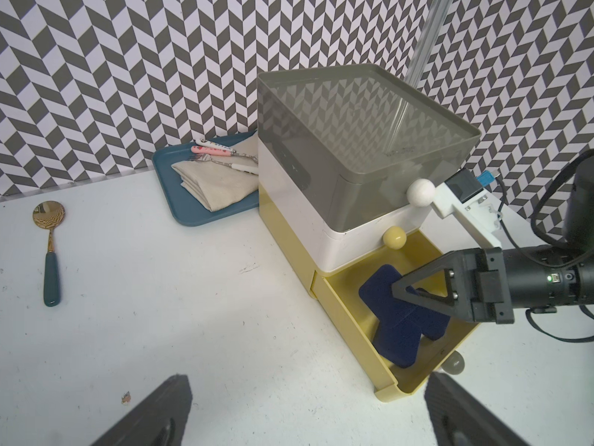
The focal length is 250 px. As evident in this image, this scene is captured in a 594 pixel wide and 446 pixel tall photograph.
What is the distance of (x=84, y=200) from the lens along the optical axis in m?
0.439

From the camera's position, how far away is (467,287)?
0.247m

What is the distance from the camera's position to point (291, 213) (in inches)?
13.59

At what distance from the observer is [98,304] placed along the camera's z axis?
1.087ft

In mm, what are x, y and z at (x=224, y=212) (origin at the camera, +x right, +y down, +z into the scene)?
(-130, -15, 451)

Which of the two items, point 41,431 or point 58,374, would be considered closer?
point 41,431

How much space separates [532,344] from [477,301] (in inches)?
10.05

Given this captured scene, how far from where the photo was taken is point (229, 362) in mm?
305

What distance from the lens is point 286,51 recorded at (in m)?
0.544

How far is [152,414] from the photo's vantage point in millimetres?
69

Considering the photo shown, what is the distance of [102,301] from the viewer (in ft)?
1.099

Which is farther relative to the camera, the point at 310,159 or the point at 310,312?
the point at 310,312

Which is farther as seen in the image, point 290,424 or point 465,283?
point 290,424

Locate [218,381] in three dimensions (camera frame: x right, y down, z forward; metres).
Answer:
(-0.096, 0.181, 0.291)

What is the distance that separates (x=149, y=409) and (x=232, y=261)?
33.7 cm

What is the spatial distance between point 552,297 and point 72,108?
0.673 metres

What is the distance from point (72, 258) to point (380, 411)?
1.568 feet

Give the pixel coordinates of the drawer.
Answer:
(361, 128)
